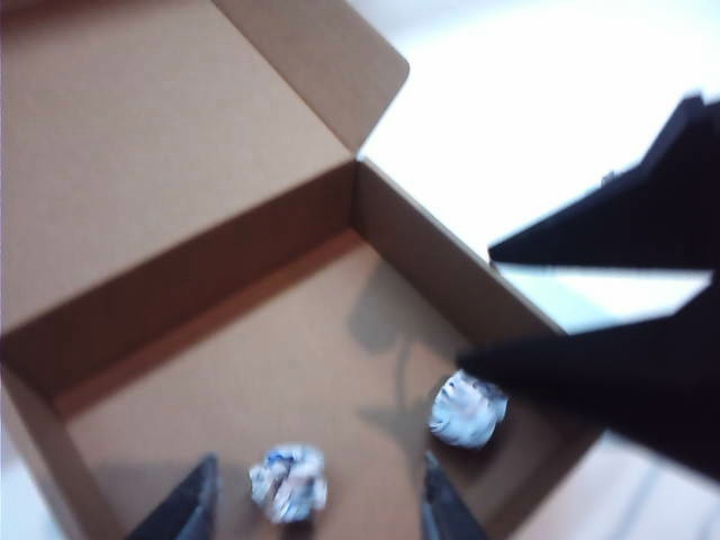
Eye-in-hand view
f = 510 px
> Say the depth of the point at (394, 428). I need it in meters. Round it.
about 0.26 meters
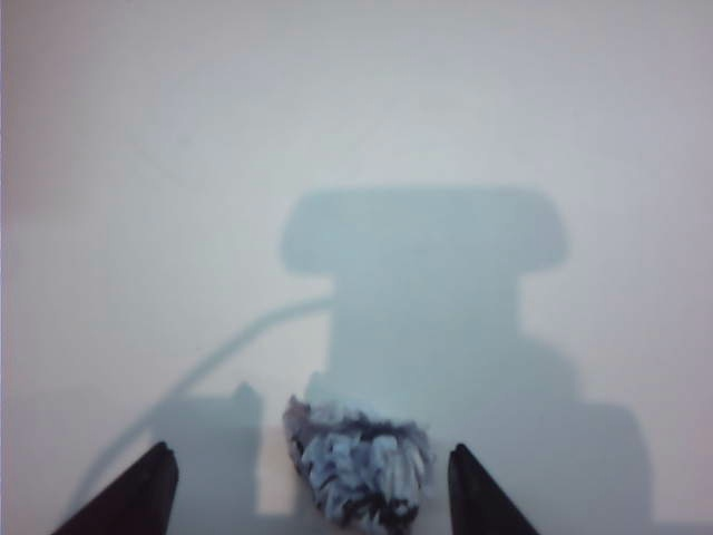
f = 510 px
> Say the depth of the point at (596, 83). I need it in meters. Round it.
about 0.16 meters
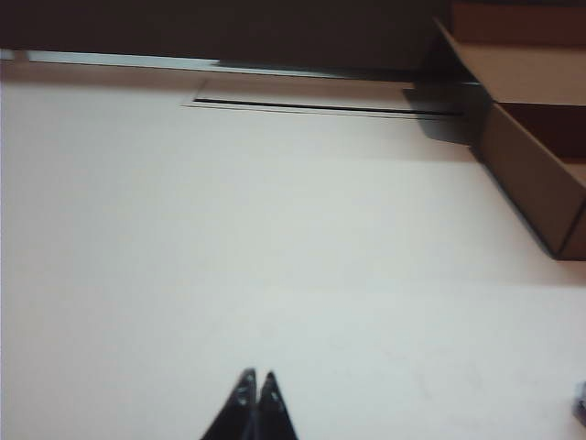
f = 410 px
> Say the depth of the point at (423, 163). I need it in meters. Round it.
about 0.46 meters
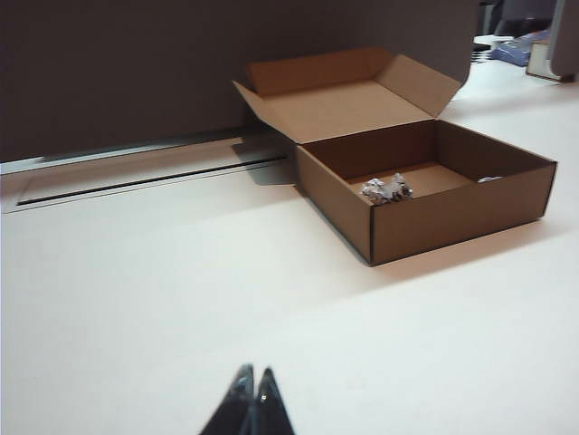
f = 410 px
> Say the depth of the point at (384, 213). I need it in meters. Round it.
about 0.35 meters
